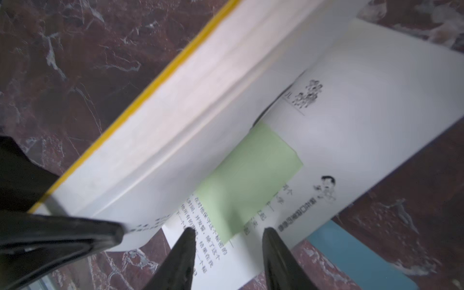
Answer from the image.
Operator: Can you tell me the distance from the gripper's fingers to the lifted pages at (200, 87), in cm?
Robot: 8.2 centimetres
